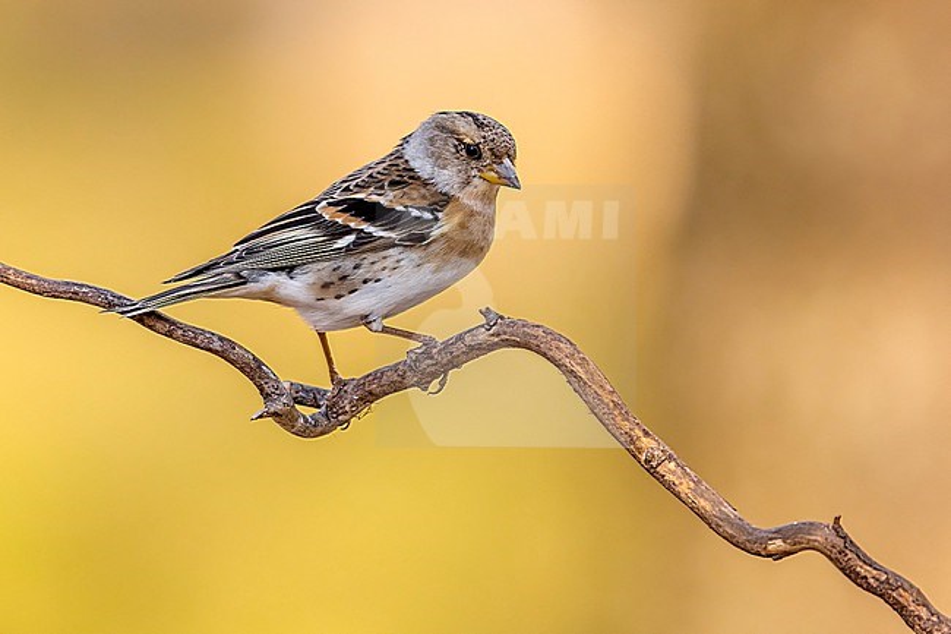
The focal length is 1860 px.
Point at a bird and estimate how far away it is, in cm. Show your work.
Location: (369, 235)
Opposite edges: (111, 311), (512, 164)
Apparent span = sqrt((512 - 111)^2 + (311 - 164)^2) = 427 px
Actual span: about 12.8 cm
Distance from the camera = focal length * actual span / apparent span = 1860 * 12.8 / 427 = 55.8 cm
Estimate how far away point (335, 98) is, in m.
0.669
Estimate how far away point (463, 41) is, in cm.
66.9
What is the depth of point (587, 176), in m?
0.671
